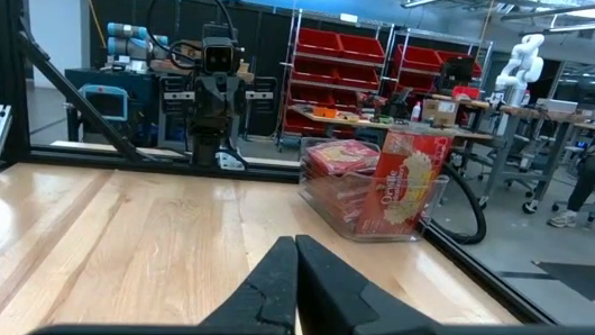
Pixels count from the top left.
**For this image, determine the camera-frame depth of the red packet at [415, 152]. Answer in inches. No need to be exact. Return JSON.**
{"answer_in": 20}

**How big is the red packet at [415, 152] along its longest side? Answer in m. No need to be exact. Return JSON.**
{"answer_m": 0.15}

